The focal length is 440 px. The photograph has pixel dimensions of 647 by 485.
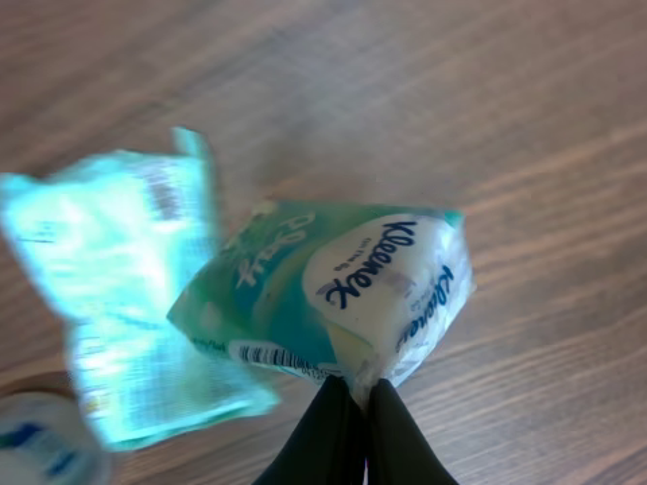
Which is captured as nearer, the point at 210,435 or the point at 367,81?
the point at 367,81

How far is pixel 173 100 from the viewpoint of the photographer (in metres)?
0.192

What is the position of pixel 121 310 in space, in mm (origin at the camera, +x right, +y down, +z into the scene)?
(-80, 27, 183)

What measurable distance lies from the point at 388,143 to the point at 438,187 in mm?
31

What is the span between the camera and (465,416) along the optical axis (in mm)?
218

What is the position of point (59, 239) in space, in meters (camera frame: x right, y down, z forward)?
(-0.101, -0.001, 0.177)

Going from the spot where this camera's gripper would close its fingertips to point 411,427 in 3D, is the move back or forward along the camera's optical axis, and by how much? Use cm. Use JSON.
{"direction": "back", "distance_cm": 2.6}

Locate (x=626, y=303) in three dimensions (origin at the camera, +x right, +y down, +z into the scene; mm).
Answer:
(154, 31, 210)

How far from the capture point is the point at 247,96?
0.630 ft

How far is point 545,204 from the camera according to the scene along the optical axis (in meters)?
0.201

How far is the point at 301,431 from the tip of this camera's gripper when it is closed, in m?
0.028

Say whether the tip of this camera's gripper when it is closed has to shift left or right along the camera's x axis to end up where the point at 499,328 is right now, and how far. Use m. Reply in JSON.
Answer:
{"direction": "right", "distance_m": 0.080}

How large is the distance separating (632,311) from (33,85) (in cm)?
29.7

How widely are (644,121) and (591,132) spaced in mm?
28

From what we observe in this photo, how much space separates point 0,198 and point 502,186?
0.684 ft

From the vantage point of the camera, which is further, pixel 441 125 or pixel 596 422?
pixel 596 422

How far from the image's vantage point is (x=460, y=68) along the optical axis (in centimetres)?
19.1

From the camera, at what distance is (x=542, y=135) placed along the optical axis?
0.196 metres

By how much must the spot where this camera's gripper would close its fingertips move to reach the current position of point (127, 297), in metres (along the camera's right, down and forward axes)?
(-0.085, -0.012, 0.087)

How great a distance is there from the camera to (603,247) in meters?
0.205

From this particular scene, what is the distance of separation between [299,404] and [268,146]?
124 mm

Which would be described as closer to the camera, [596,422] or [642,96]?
[642,96]

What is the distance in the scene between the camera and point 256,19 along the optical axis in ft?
0.614

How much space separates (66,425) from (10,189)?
10.0cm

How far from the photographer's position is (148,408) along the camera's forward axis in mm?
190
